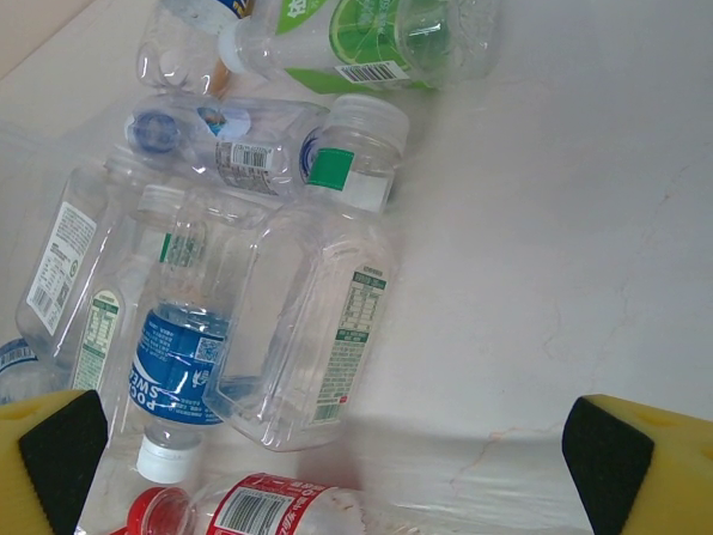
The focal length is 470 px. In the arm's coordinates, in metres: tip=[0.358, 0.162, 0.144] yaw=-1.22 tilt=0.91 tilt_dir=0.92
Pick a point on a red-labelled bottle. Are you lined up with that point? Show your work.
Red-labelled bottle: pixel (259, 511)
Where the gripper would land if it went straight down: (507, 393)
Gap right in the picture ≈ -0.093 m
Gap up in the picture ≈ -0.049 m
Picture right, in the arm's axes = (cos(yaw), sin(yaw)) = (cos(-1.22), sin(-1.22)) = (0.344, -0.939)
Picture up, in the arm's axes = (-sin(yaw), cos(yaw)) = (0.939, 0.344)
Move = gap right · picture right + gap up · picture up = -0.093 · (0.344, -0.939) + (-0.049) · (0.939, 0.344) = (-0.078, 0.070) m
Goal = tip + move = (0.358, 0.162) + (-0.078, 0.070) = (0.280, 0.232) m
Distance to move = √((-0.078)² + 0.070²) = 0.105 m
Lined up (within 0.02 m)? 0.105 ≥ 0.02, so no
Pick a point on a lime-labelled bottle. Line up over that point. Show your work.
Lime-labelled bottle: pixel (354, 20)
Where the gripper would land if it went straight down: (507, 393)
Gap right in the picture ≈ -0.038 m
Gap up in the picture ≈ 0.164 m
Picture right, in the arm's axes = (cos(yaw), sin(yaw)) = (cos(-1.22), sin(-1.22)) = (0.344, -0.939)
Picture up, in the arm's axes = (-sin(yaw), cos(yaw)) = (0.939, 0.344)
Move = gap right · picture right + gap up · picture up = -0.038 · (0.344, -0.939) + 0.164 · (0.939, 0.344) = (0.141, 0.092) m
Goal = tip + move = (0.358, 0.162) + (0.141, 0.092) = (0.499, 0.254) m
Distance to move = √(0.141² + 0.092²) = 0.168 m
Lined up already (within 0.02 m)? 0.168 ≥ 0.02, so no
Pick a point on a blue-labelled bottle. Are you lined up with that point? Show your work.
Blue-labelled bottle: pixel (181, 368)
Where the gripper would land if it went straight down: (507, 393)
Gap right in the picture ≈ -0.144 m
Gap up in the picture ≈ 0.010 m
Picture right, in the arm's axes = (cos(yaw), sin(yaw)) = (cos(-1.22), sin(-1.22)) = (0.344, -0.939)
Picture up, in the arm's axes = (-sin(yaw), cos(yaw)) = (0.939, 0.344)
Move = gap right · picture right + gap up · picture up = -0.144 · (0.344, -0.939) + 0.010 · (0.939, 0.344) = (-0.040, 0.139) m
Goal = tip + move = (0.358, 0.162) + (-0.040, 0.139) = (0.318, 0.301) m
Distance to move = √((-0.040)² + 0.139²) = 0.145 m
Lined up (within 0.02 m)? 0.145 ≥ 0.02, so no
